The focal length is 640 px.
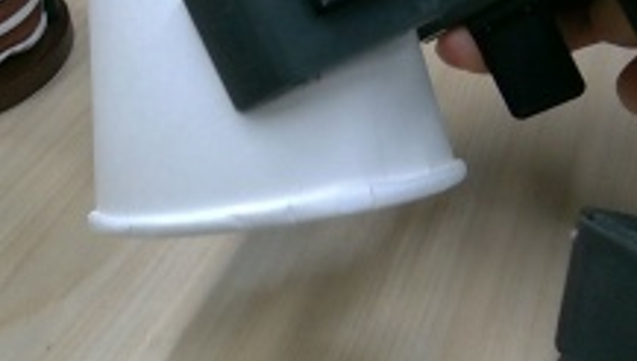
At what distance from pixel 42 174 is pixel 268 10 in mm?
171

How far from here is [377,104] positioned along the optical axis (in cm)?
9.7

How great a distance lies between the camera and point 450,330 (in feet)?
0.628

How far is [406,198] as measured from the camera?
0.099 m

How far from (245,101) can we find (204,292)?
4.61 inches

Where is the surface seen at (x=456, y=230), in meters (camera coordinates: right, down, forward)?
(0.043, 0.016, 0.216)

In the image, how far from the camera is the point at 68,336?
181mm

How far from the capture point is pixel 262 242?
20.9 cm

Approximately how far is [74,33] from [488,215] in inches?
7.76

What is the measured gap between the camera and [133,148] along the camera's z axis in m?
0.099

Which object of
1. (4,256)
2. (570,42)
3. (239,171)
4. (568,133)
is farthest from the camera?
(568,133)

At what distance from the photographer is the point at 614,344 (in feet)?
0.317

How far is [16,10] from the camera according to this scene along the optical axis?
0.787 ft

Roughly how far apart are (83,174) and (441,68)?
150 mm

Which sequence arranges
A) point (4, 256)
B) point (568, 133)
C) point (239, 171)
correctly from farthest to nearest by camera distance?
point (568, 133)
point (4, 256)
point (239, 171)

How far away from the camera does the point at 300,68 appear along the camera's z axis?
8.6 cm

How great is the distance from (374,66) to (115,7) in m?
0.045

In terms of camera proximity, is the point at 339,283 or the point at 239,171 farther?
the point at 339,283

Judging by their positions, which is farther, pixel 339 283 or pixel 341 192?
pixel 339 283

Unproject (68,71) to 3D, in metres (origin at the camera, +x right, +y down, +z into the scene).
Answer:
(-0.109, -0.048, 0.266)

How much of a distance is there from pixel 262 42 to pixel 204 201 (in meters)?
0.025

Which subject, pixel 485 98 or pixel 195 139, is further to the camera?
pixel 485 98

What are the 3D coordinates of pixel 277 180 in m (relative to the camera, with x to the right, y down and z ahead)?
(-0.006, 0.000, 0.094)
